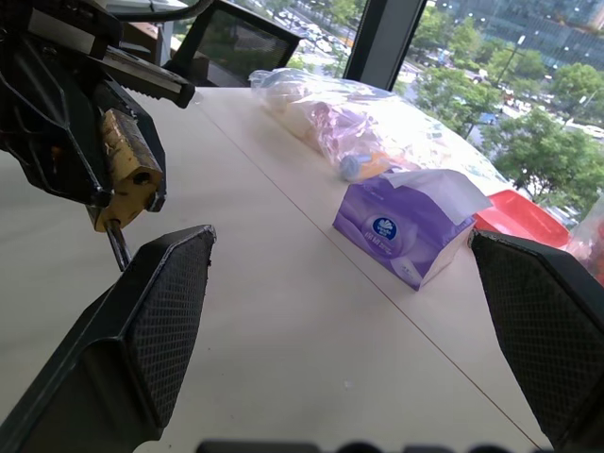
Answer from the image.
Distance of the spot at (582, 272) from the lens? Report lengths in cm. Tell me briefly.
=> The distance from the camera to the spot at (582, 272) is 7.0 cm.
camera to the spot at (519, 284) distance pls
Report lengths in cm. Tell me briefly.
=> The spot at (519, 284) sits 7.8 cm from the camera.
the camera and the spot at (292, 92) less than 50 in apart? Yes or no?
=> Yes.
